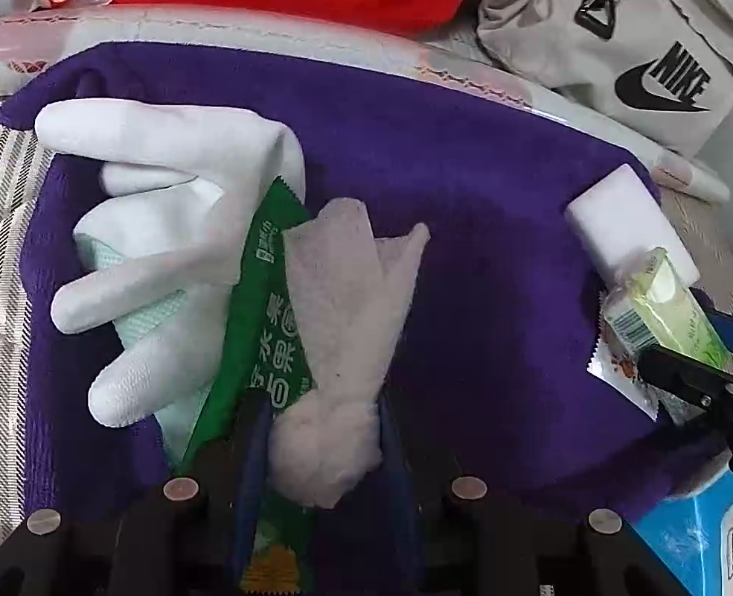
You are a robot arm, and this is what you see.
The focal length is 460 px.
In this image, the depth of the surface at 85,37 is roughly 0.138 meters.
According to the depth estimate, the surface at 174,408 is 0.112 meters from the camera.
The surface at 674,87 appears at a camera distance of 0.291 meters.
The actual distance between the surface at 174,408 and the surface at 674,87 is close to 0.415 meters.
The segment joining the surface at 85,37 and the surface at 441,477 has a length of 0.199 meters.
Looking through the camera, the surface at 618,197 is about 0.232 meters away.
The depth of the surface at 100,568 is 0.061 meters.
